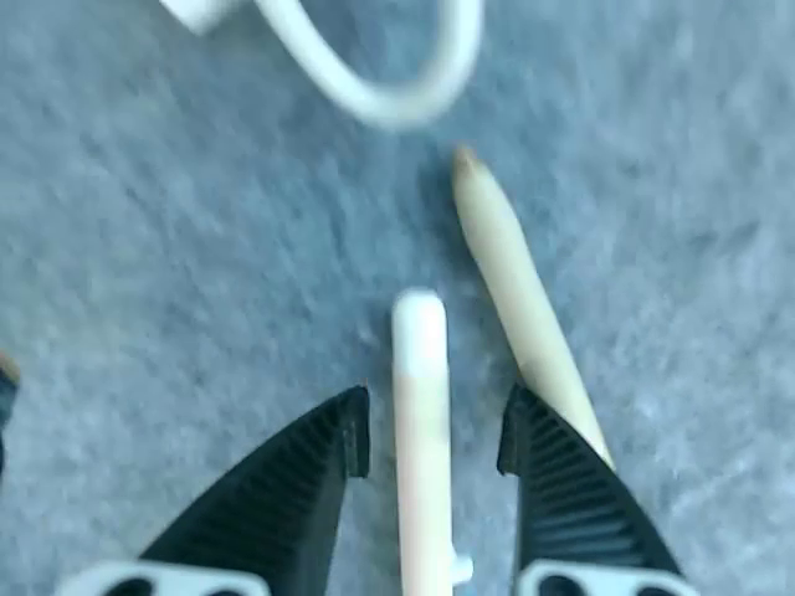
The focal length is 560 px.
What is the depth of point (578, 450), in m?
0.102
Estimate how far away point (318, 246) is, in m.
0.117
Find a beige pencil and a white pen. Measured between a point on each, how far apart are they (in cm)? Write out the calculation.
Beige pencil: at (522, 299), depth ≈ 11.5 cm
White pen: at (421, 374), depth ≈ 11.6 cm
Gap across the image ≈ 2.6 cm
Depth gap = 11.6 - 11.5 = 0.1 cm
Total distance = sqrt(gap across the image^2 + depth gap^2) = sqrt(2.6^2 + 0.1^2) = 2.6 cm
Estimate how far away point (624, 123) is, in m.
0.111
